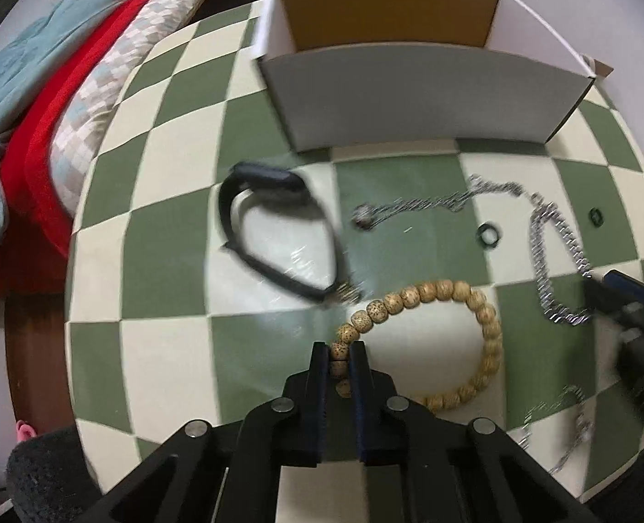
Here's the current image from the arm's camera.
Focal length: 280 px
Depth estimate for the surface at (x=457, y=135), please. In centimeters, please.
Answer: 15 cm
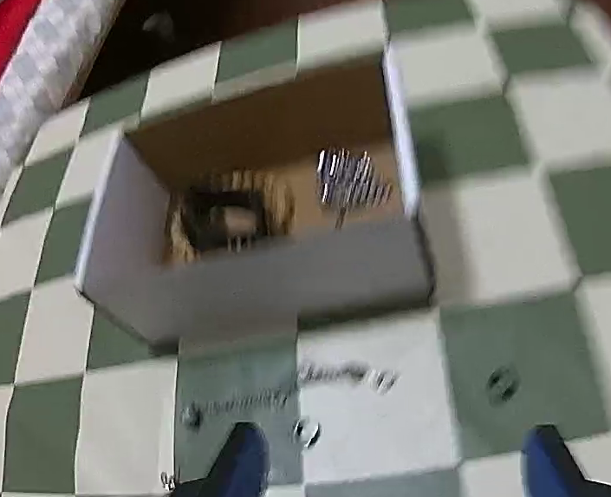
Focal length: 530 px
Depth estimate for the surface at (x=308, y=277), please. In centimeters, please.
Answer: 27 cm
